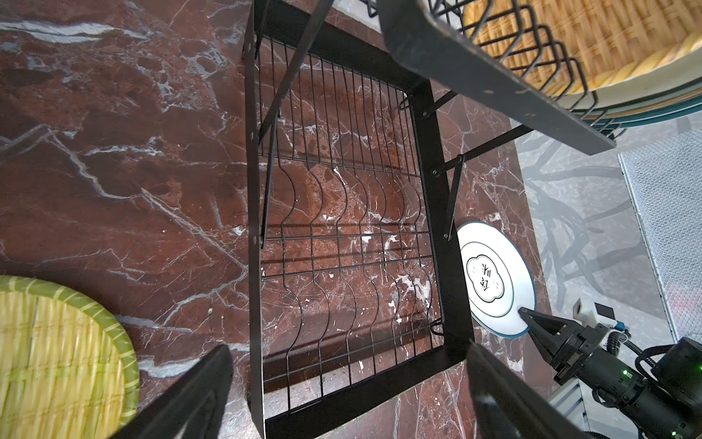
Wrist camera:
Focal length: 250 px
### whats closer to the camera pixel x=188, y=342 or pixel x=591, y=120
Pixel x=591, y=120

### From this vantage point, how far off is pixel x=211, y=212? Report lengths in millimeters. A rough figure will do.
260 millimeters

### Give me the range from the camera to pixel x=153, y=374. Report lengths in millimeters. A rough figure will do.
213 millimeters

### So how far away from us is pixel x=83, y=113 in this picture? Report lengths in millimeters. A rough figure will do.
221 millimeters

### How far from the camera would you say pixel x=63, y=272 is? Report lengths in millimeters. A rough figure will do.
197 millimeters

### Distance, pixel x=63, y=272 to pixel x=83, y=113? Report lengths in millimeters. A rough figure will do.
132 millimeters

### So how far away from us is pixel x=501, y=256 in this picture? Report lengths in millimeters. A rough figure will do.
514 millimeters

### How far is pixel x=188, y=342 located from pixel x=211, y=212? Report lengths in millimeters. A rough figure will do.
119 millimeters

